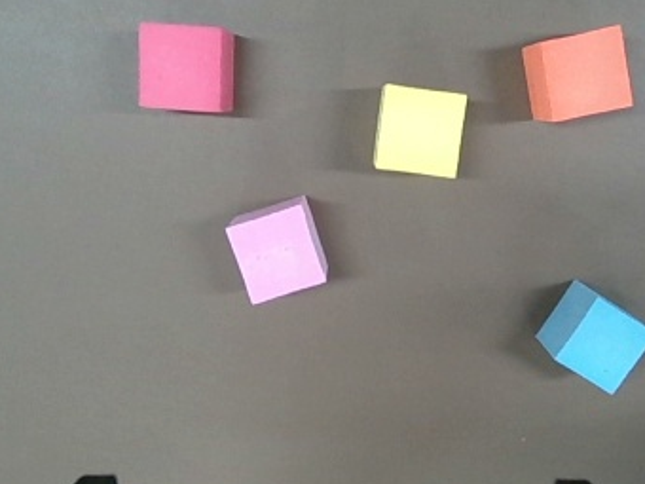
In terms of distance from the camera, by what margin does pixel (406, 437) exceed pixel (592, 55)? Tell me briefly.

About 12.5 cm further away.

Can you tell how far pixel (389, 473) is from the camera? Tell me briefly.

Roughly 65.8 cm.

For this image, determine the depth of pixel (355, 164). Answer in a sentence.

It's 60.6 cm away.

Range to pixel (623, 194)? Answer in a sentence.

I'd say 60.6 cm.

Depth of pixel (528, 48) from the viewer? Tell me briefly.

Estimated at 56.0 cm.

Give me the range from the camera to pixel (23, 177). Answer in a sentence.

The camera is 61.4 cm from pixel (23, 177).

Taking depth into account, what's the distance between pixel (406, 437) and pixel (23, 177)? Tell me briefly.

About 39.0 cm apart.

